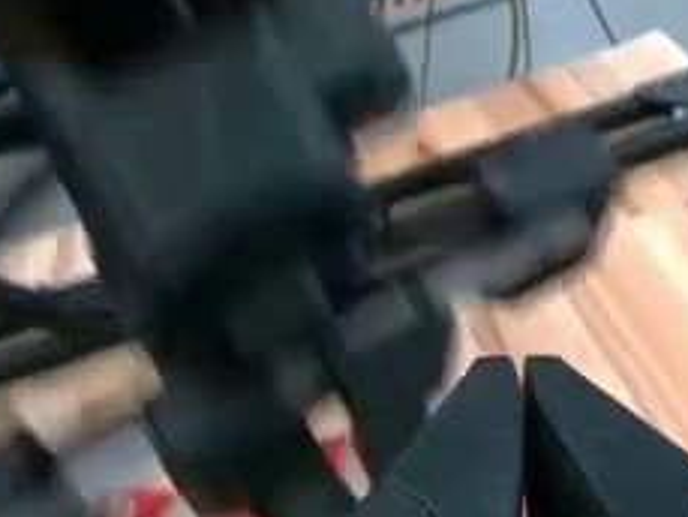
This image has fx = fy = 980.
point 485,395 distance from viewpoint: 9.2 cm.
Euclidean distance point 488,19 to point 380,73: 269.4 cm.
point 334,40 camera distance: 20.2 cm.
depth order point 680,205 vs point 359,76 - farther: Point 680,205.
